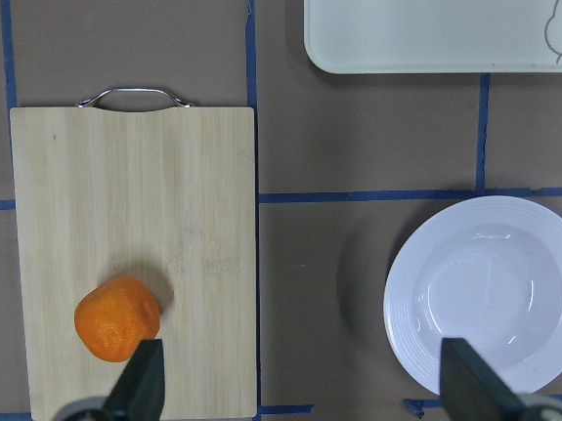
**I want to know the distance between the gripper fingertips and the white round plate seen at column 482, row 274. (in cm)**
The fingertips are 39.7 cm from the white round plate seen at column 482, row 274.

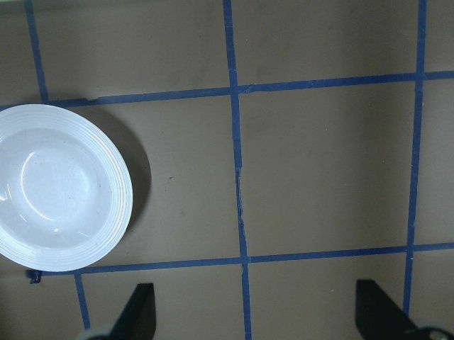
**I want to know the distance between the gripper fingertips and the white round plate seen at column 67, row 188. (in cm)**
The fingertips are 36.5 cm from the white round plate seen at column 67, row 188.

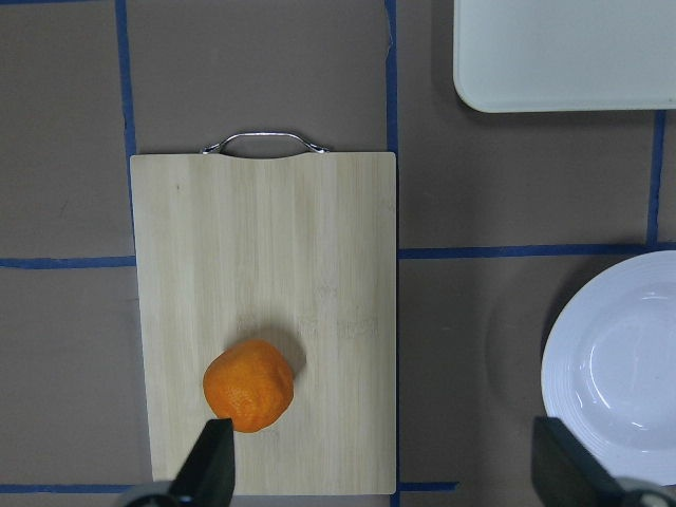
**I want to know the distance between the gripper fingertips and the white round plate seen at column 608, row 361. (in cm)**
The fingertips are 39.0 cm from the white round plate seen at column 608, row 361.

